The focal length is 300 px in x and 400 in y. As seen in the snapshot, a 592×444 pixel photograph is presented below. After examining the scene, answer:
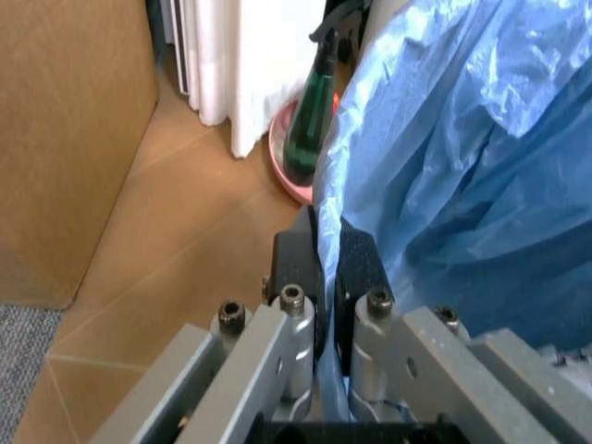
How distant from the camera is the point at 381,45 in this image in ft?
0.406

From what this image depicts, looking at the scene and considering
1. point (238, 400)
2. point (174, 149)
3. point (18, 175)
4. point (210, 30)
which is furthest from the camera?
point (174, 149)

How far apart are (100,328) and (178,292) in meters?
0.100

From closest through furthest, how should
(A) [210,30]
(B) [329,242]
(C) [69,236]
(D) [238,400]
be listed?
(D) [238,400], (B) [329,242], (C) [69,236], (A) [210,30]

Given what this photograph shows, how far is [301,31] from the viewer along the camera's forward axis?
19.25 inches

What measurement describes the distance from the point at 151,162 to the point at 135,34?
0.148 metres

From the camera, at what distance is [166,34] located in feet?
2.051

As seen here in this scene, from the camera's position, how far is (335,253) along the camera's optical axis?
102 millimetres

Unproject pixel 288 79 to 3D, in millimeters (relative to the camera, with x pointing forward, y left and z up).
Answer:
(534, 11, 194)

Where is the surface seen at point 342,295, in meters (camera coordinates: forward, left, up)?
(0.095, -0.015, -0.017)

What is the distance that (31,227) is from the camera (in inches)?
12.15

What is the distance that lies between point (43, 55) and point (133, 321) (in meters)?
0.246

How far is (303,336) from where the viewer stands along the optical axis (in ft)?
0.287

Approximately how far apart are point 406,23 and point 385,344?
0.331 feet

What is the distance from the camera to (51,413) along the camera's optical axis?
34.2 centimetres

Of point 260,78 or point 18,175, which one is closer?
point 18,175

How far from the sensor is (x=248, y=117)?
48.4cm

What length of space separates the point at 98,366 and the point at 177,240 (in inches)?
6.13

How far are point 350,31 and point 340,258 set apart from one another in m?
0.368

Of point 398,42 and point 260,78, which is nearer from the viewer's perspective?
point 398,42

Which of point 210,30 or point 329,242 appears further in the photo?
point 210,30

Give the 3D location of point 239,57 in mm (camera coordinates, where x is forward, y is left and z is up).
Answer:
(426, 79, 178)

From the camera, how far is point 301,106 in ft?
1.481
